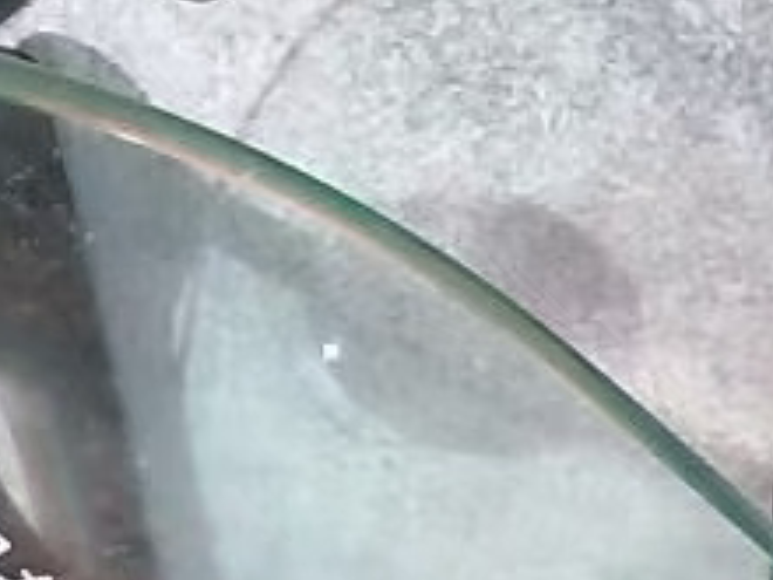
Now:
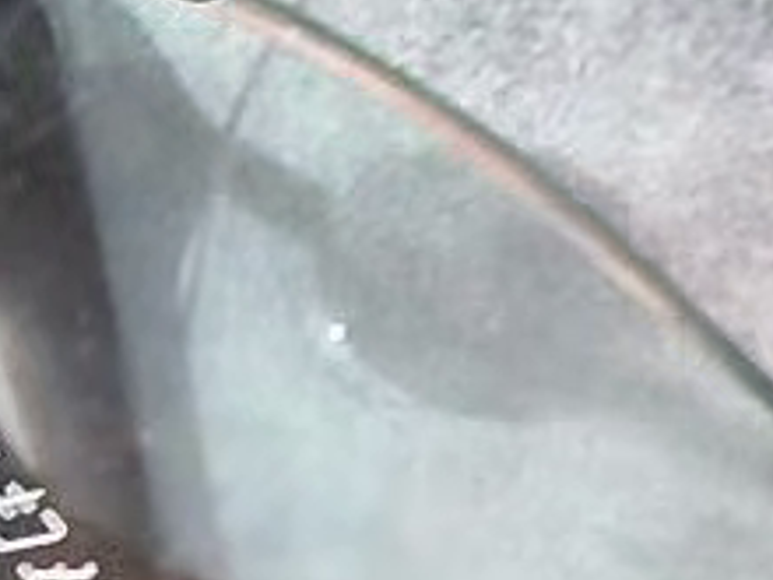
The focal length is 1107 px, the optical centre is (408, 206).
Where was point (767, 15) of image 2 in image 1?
[727, 68]
